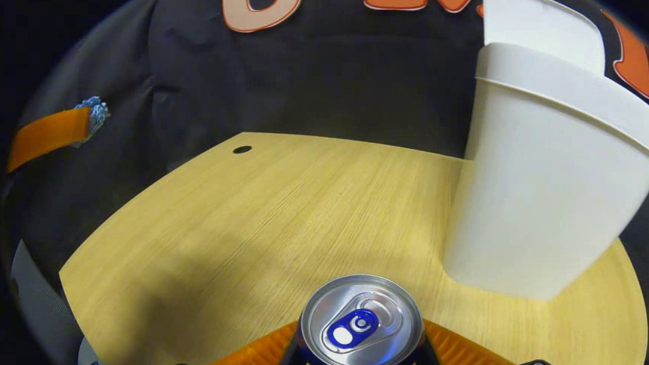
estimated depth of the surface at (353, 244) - 295 millimetres.
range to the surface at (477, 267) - 198 millimetres.
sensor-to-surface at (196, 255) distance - 292 millimetres.
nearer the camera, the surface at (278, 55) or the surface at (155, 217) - The surface at (155, 217).
